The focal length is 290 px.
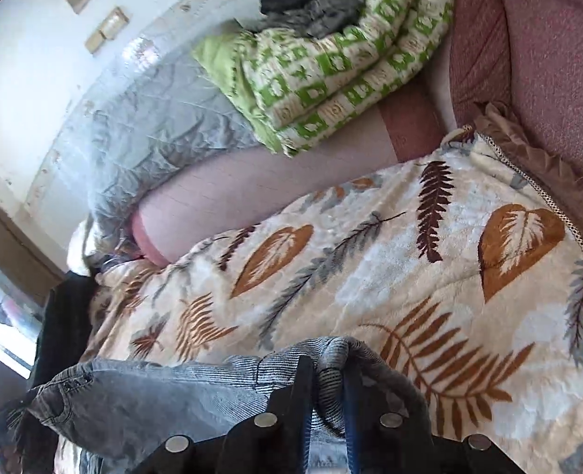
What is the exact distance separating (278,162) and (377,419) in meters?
0.53

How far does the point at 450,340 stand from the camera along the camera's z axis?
235 millimetres

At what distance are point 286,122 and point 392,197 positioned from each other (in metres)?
0.20

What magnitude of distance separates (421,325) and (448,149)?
1.140 feet

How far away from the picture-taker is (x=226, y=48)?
0.46 m

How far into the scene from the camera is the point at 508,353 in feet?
0.63

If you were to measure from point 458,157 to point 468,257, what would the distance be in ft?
0.73

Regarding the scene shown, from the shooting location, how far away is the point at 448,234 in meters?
0.33

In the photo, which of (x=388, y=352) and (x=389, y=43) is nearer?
(x=388, y=352)

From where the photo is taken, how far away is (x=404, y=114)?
47.1 centimetres

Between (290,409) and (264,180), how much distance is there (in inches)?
21.11

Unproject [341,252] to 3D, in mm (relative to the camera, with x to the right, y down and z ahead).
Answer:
(68, 22, 393)

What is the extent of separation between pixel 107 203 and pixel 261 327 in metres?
0.58

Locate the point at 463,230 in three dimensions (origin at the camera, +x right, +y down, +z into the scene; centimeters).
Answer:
(21.2, -1.6, 31.7)

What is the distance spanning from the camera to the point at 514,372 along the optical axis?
0.18 meters

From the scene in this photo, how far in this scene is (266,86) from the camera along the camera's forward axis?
0.39 meters

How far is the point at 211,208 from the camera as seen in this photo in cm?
63.3

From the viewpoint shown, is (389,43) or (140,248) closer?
(389,43)

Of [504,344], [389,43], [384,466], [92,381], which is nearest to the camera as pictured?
[384,466]

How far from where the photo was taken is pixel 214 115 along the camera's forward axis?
0.50m

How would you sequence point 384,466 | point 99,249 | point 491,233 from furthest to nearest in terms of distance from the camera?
point 99,249 → point 491,233 → point 384,466

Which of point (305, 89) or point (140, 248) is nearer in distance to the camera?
point (305, 89)

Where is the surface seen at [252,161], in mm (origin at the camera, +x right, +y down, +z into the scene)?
(-79, -152, 565)
